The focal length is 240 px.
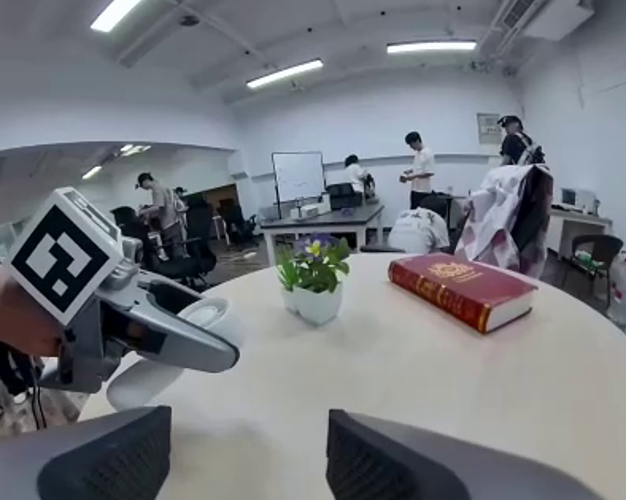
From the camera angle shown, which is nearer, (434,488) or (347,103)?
(434,488)

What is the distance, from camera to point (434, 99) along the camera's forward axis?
423.6 cm

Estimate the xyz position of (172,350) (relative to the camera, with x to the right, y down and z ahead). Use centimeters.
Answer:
(-10.3, 7.3, 14.7)

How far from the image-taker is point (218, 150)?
189.88 inches

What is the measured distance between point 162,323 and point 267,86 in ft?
18.693

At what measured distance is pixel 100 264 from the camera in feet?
0.374

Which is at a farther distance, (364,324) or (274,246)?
(274,246)

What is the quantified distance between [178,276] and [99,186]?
172.49 inches

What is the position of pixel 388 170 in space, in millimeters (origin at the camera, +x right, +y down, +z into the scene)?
(1506, -1570, 4844)

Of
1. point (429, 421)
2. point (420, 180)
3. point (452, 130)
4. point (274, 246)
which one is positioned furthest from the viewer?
point (452, 130)

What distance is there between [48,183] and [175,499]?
6.300 metres

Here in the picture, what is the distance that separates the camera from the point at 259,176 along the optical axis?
550.8 cm

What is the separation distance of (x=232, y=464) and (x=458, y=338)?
1.213 feet

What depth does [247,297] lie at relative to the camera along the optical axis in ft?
1.878

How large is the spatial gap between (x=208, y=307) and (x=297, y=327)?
0.229 m

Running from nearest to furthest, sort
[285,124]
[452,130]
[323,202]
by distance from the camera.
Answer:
1. [323,202]
2. [452,130]
3. [285,124]

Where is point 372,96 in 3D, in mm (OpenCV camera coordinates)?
(1248, -2992, 4527)

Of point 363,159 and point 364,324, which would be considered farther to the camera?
point 363,159

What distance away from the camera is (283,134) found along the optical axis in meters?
5.135

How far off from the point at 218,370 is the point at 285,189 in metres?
4.583

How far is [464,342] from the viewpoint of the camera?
1.150 ft

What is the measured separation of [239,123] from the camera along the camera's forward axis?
531.2 centimetres

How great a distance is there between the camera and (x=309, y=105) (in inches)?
191.31
